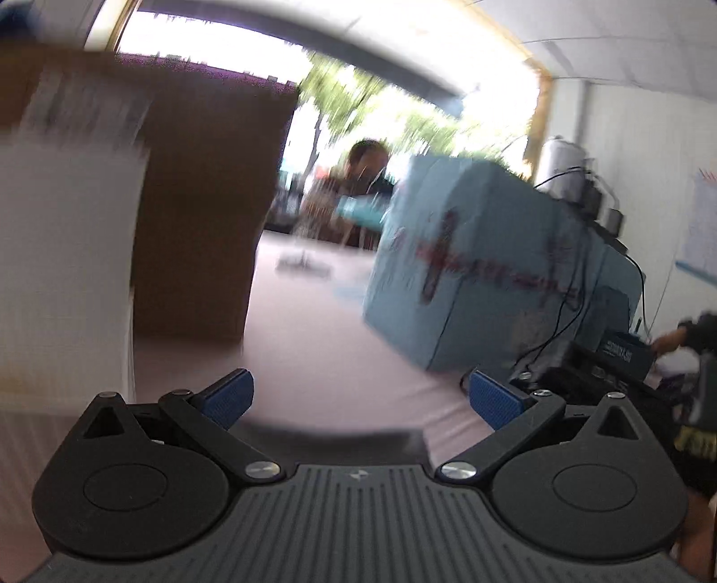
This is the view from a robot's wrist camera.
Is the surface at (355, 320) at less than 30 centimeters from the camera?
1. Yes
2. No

2.

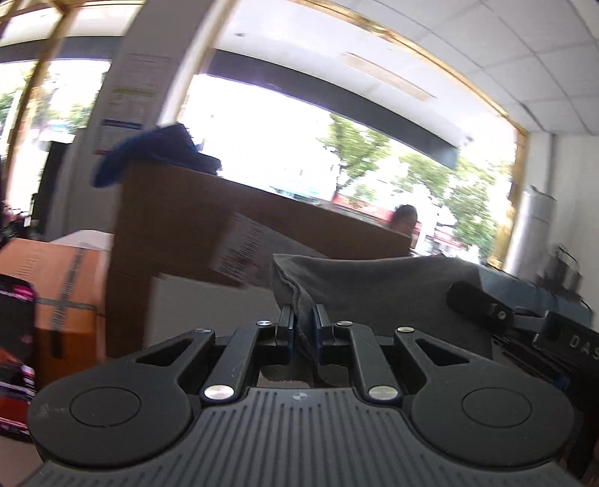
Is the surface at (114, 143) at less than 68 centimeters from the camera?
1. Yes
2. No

2.

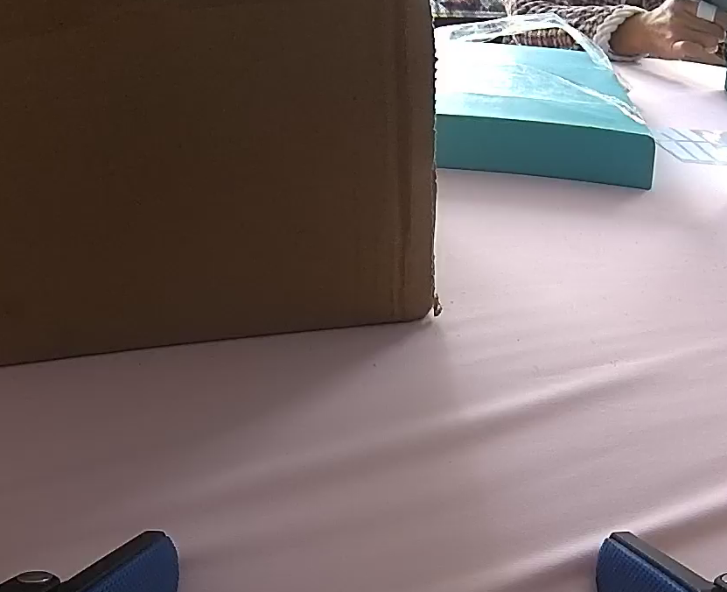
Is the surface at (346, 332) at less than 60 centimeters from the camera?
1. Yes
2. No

1.

